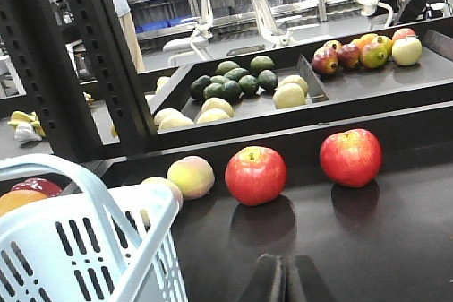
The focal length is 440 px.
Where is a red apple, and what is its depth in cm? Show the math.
Pixel: (256, 172)
Opposite edges: (225, 176), (286, 176)
Apparent span = 286 − 225 = 61 px
Physical span ≈ 9.6 cm
Distance = focal length × physical span / apparent span = 440 × 9.6 / 61 = 69.2 cm
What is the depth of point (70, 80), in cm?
83.7
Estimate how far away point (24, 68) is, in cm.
77.9
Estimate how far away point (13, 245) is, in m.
0.475
